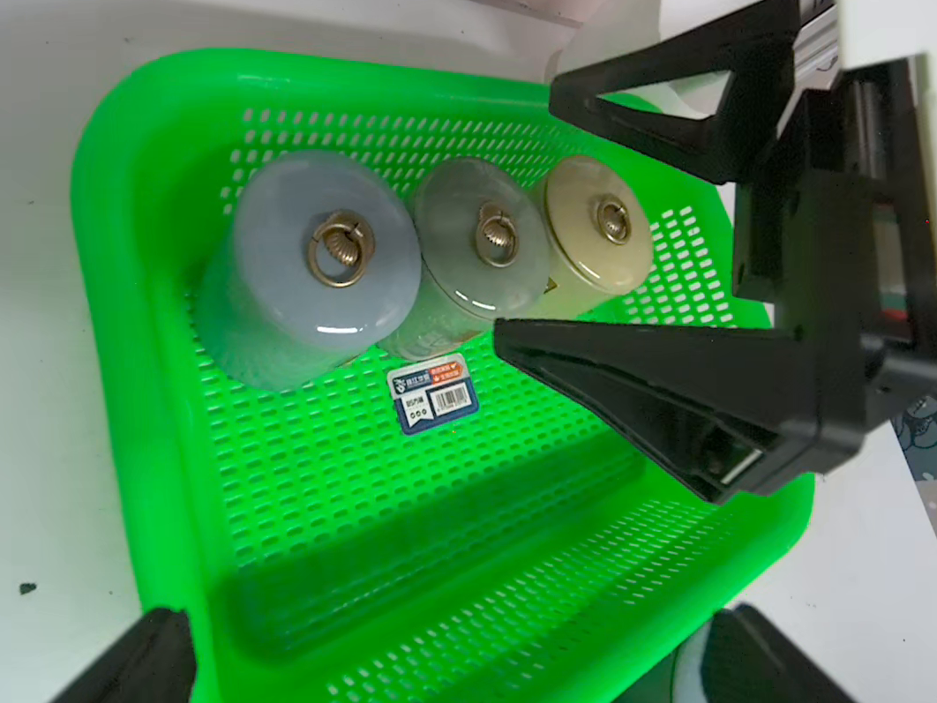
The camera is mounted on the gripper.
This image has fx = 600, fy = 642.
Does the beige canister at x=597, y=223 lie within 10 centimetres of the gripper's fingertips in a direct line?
No
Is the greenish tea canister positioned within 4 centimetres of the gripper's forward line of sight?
Yes
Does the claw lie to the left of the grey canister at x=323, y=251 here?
No
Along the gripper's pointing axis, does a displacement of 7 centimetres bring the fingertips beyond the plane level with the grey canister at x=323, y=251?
No
